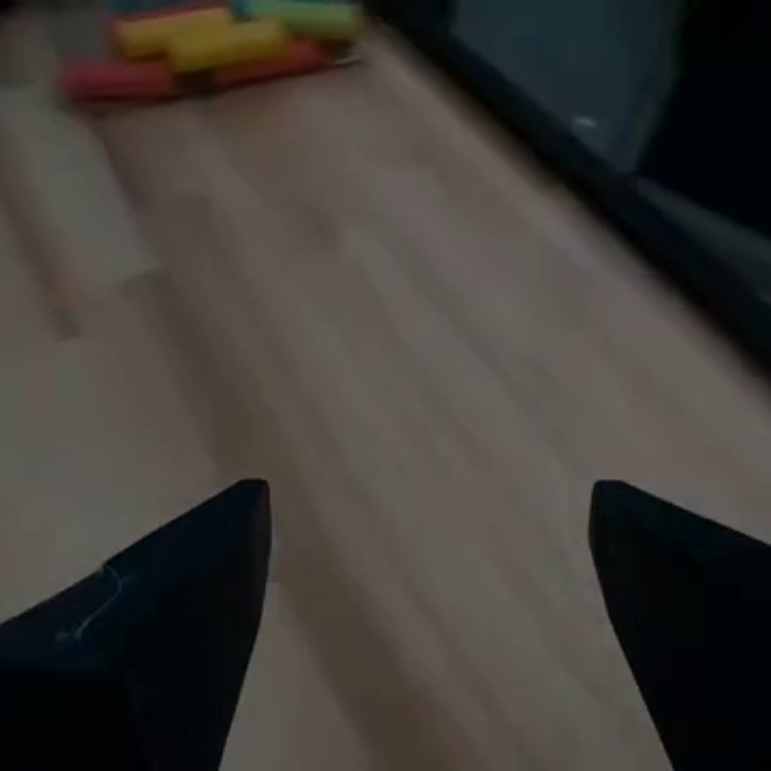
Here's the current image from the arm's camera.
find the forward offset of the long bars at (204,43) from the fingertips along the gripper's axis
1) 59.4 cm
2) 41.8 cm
2
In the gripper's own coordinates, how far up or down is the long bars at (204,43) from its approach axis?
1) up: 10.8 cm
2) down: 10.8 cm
1
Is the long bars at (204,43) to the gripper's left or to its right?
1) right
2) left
2
